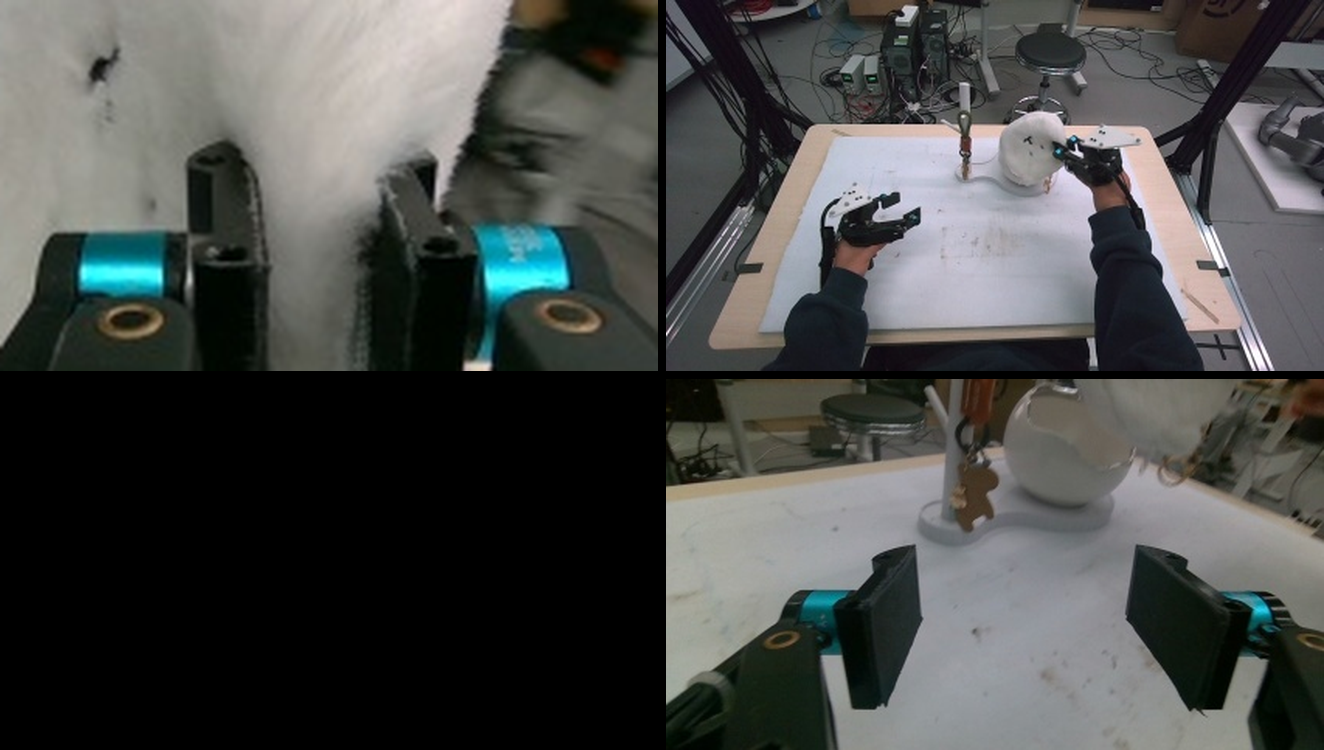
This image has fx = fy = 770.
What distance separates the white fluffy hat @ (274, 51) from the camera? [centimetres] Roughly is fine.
About 11cm
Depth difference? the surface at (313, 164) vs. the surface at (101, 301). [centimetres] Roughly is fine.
About 3cm
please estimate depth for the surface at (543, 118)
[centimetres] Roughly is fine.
About 215cm
